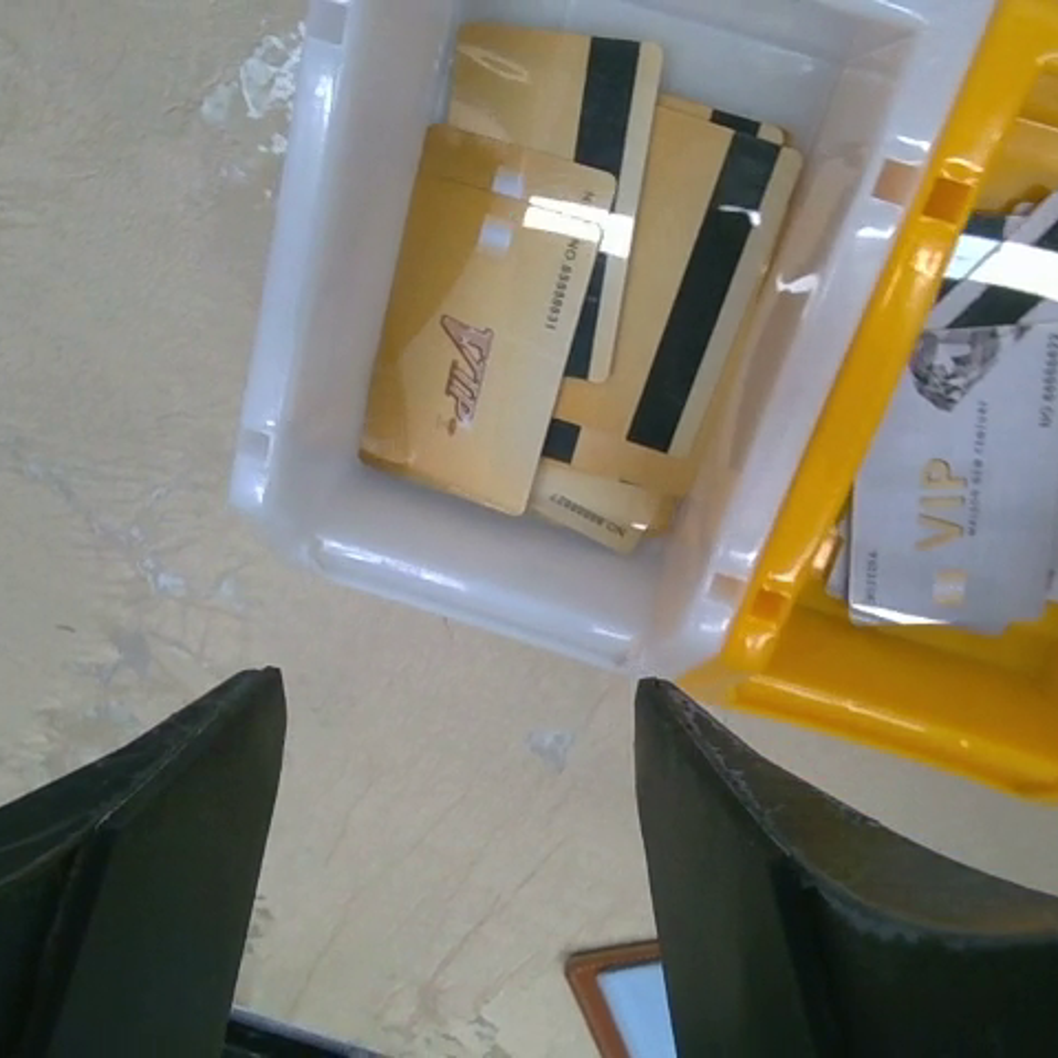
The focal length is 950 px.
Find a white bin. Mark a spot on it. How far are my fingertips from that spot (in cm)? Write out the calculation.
Where the fingertips would meet: at (455, 693), depth ≈ 14.8 cm
White bin: at (494, 563), depth ≈ 27.1 cm
Ahead = object depth − fingertip depth = 27.1 − 14.8 = 12.3 cm
Right of the fingertips ≈ 0.5 cm
Down from the fingertips ≈ -1.7 cm
Total distance = √(ahead² + right² + down²) = √(12.3² + 0.5² + (-1.7)²) = 12.4 cm
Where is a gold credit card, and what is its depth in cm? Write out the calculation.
Location: (721, 175)
Edges: (613, 474), (733, 131)
Apparent size = √((733 − 613)² + (474 − 131)²) = 363 px
True size ≈ 9.7 cm
Distance = focal length × true size ÷ apparent size = 950 × 9.7 ÷ 363 = 25.4 cm
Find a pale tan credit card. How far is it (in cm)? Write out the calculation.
Location: (494, 254)
Edges: (433, 485), (511, 198)
Apparent size = √((511 − 433)² + (485 − 198)²) = 297 px
True size ≈ 8.5 cm
Distance = focal length × true size ÷ apparent size = 950 × 8.5 ÷ 297 = 27.2 cm
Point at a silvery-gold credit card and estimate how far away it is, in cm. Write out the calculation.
Location: (962, 468)
Edges: (941, 621), (978, 328)
Apparent size = √((978 − 941)² + (621 − 328)²) = 295 px
True size ≈ 8.4 cm
Distance = focal length × true size ÷ apparent size = 950 × 8.4 ÷ 295 = 27.1 cm
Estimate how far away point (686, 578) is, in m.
0.24
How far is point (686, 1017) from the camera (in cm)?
10.6
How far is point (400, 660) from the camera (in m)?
0.33
